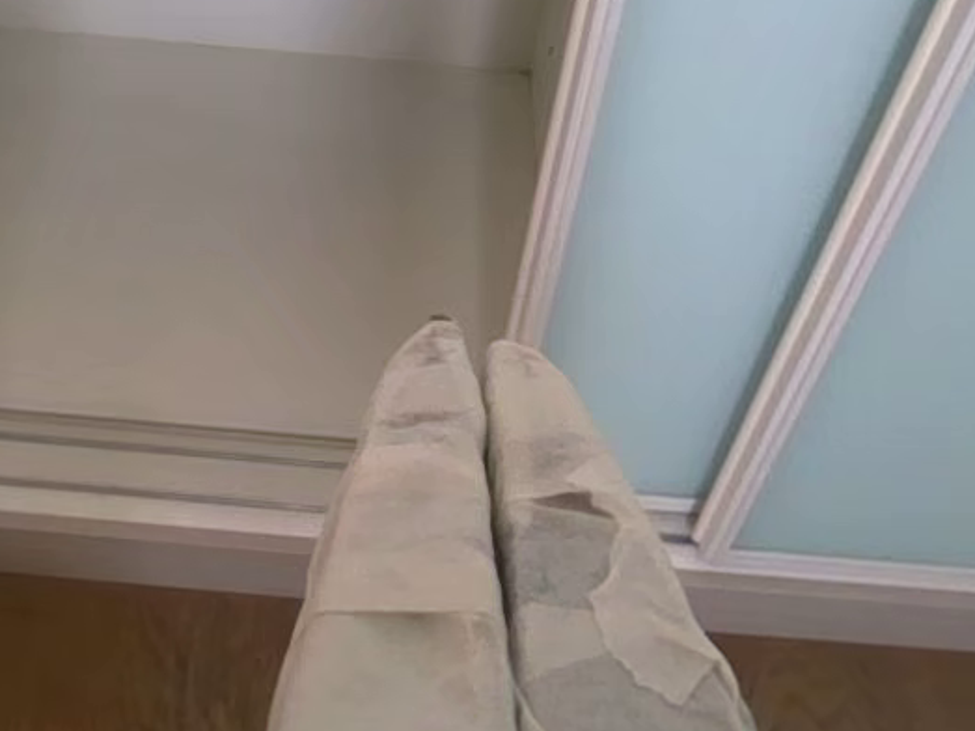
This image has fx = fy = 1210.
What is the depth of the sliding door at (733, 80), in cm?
61.2
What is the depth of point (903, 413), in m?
0.70
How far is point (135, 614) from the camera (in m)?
0.85
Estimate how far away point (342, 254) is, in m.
0.97
